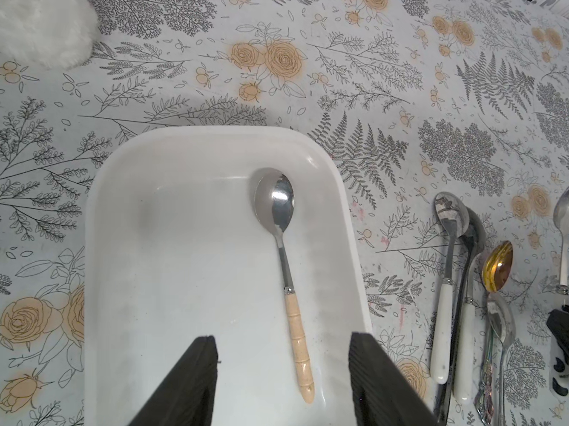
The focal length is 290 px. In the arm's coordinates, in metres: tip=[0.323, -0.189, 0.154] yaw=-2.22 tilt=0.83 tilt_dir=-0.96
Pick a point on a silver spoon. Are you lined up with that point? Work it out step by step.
Silver spoon: at (500, 314)
Where the gripper would land if it went straight down: (223, 310)
Offset right in the image: about 0.282 m
Offset up in the image: about -0.011 m
Image right, in the arm's axes = (cos(yaw), sin(yaw)) = (cos(-2.22), sin(-2.22)) = (-0.605, -0.797)
Image up, in the arm's axes = (-sin(yaw), cos(yaw)) = (0.797, -0.605)
Move = offset right * image right + offset up * image up = 0.282 * (-0.605, -0.797) + (-0.011) * (0.797, -0.605) = (-0.179, -0.218) m
New position = tip + move = (0.323, -0.189) + (-0.179, -0.218) = (0.144, -0.407) m
Length of the move = sqrt((-0.179)^2 + (-0.218)^2) = 0.282 m
Lined up (within 0.02 m)? 0.282 >= 0.02, so no
